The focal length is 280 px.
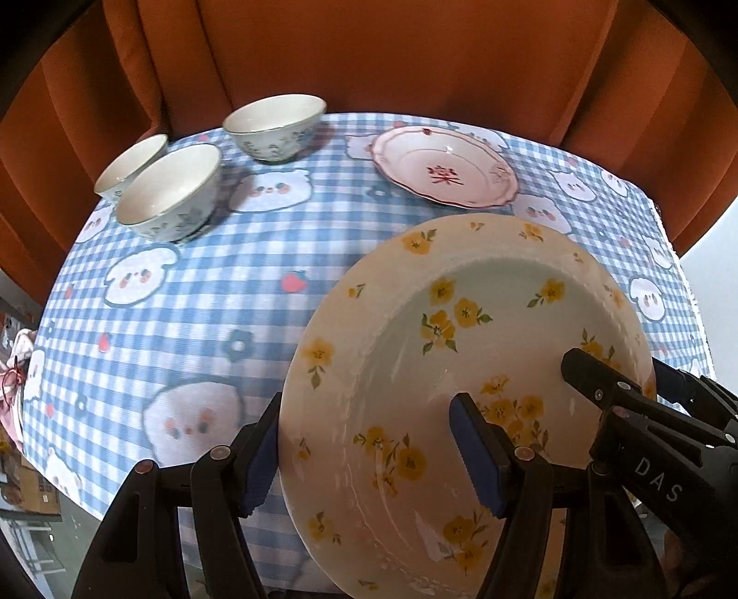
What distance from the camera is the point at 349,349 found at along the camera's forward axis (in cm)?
10.1

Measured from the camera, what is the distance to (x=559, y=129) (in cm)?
34.2

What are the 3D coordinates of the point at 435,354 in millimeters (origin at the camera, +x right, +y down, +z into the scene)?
(28, 14, 122)

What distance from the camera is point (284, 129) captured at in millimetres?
235

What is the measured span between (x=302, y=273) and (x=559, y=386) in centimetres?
20.9

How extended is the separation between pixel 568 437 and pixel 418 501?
0.284 feet

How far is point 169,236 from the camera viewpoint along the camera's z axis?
0.674 feet

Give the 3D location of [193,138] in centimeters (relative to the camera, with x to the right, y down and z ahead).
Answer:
(-31.2, -32.2, 34.6)

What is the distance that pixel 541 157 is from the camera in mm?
371

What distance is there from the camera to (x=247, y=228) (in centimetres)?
25.7

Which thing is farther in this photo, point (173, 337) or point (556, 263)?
point (173, 337)

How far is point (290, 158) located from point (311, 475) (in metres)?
0.361

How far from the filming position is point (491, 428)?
8.7 centimetres

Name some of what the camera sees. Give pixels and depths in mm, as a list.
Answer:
- yellow-flowered plate (461, 369): 126 mm
- red-trimmed plate (443, 166): 309 mm
- checked tablecloth (208, 323): 212 mm

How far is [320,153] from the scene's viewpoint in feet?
1.049

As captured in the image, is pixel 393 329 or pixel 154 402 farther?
pixel 154 402

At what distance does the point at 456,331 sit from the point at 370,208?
0.197 metres

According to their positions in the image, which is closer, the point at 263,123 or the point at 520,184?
the point at 263,123
